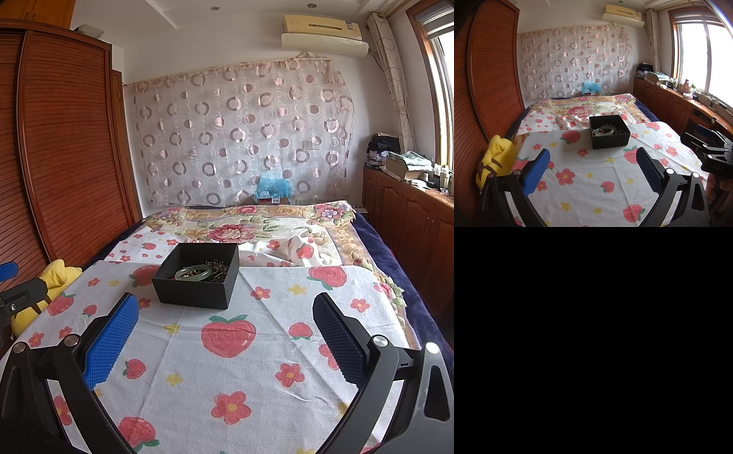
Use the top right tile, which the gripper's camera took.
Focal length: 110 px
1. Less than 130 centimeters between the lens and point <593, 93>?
No
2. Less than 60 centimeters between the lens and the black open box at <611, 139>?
Yes
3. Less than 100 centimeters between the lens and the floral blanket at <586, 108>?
No
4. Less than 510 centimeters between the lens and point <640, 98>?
Yes
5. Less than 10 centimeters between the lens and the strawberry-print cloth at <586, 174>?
No
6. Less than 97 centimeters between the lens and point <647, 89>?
No
